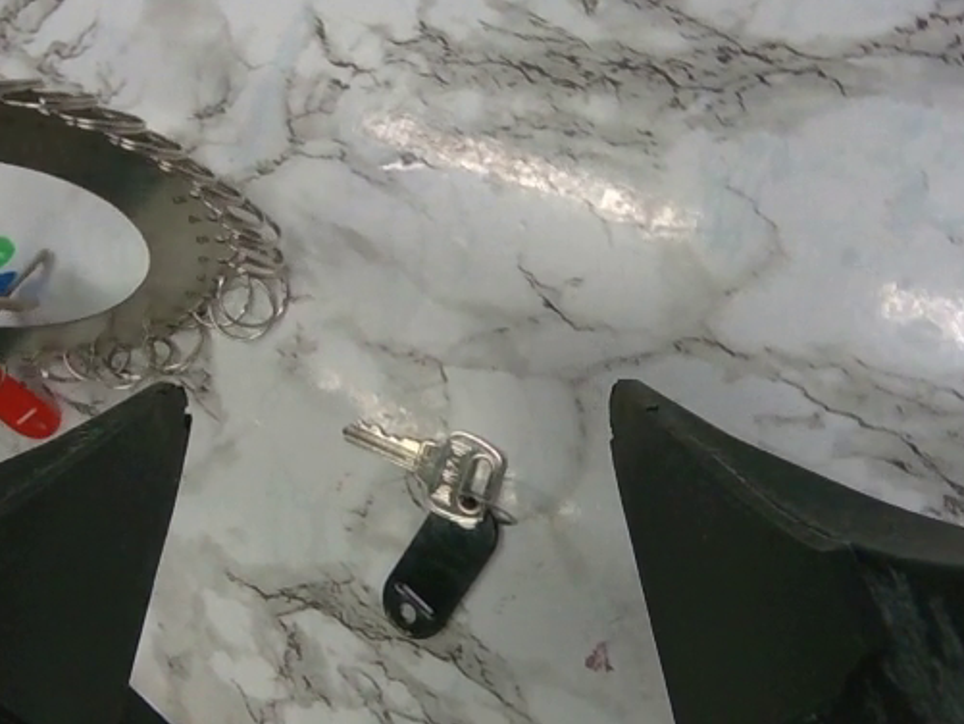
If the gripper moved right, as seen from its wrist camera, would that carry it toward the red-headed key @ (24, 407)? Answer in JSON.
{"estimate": "no"}
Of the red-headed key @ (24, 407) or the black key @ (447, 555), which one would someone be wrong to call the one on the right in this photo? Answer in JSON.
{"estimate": "the red-headed key"}
